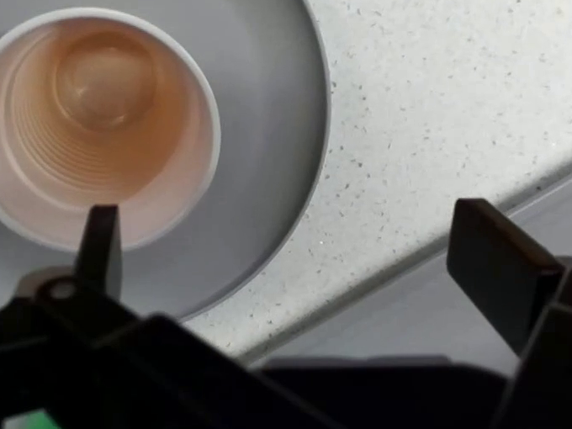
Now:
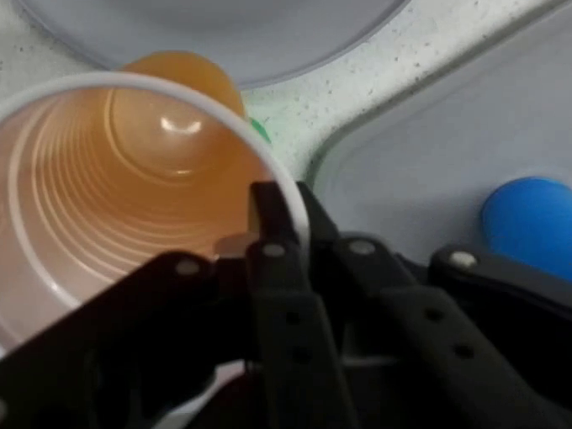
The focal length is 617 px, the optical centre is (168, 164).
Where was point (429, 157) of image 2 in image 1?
hidden
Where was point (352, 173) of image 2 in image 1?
hidden
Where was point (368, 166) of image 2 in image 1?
hidden
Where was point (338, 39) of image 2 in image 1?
[198, 297]
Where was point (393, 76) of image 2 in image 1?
[249, 332]
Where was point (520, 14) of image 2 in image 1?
[356, 284]
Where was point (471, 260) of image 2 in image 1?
on the gripper
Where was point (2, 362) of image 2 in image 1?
on the gripper
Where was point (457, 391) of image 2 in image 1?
on the gripper
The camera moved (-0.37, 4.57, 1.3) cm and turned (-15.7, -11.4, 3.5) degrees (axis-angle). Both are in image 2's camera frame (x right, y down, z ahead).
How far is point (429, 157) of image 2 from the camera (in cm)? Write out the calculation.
In image 1: hidden, so can't triangulate
Depth by eye: about 40.2 cm
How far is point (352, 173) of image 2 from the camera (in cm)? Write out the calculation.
In image 1: hidden, so can't triangulate
Depth by eye: about 41.5 cm
